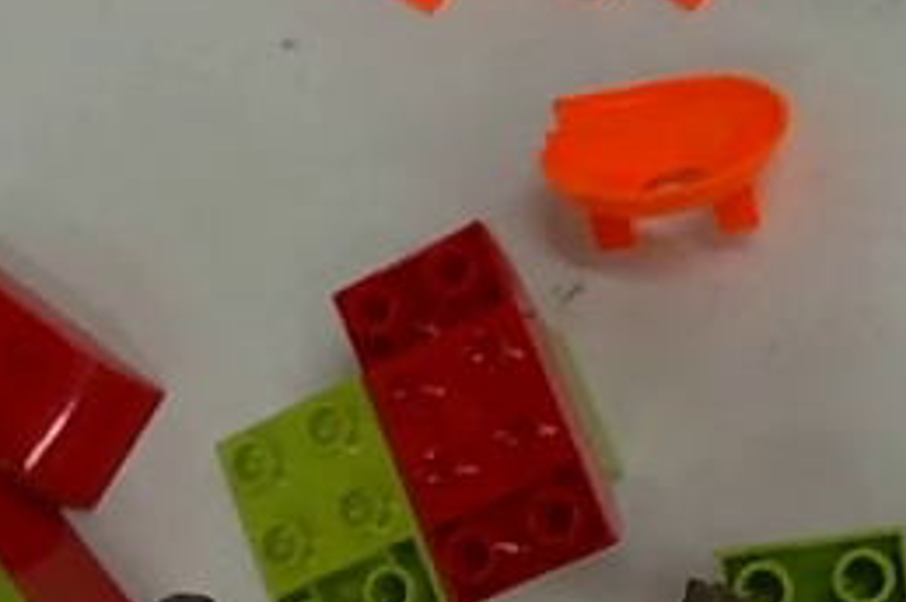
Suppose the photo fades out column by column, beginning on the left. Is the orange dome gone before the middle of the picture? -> no
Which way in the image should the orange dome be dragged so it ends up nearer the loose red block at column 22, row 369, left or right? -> left
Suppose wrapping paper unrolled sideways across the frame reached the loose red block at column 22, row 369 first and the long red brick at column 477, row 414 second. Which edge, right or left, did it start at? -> left
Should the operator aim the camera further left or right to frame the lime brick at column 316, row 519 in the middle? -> left
